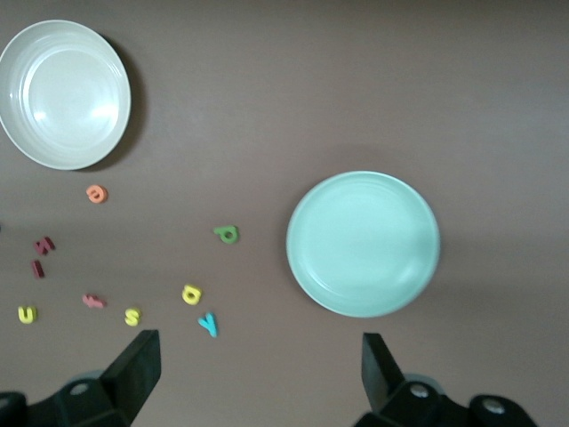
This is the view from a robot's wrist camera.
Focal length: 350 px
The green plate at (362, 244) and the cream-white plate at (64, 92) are 48 cm apart.
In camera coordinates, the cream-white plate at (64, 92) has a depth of 49 cm.
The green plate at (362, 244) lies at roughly 48 cm from the camera.
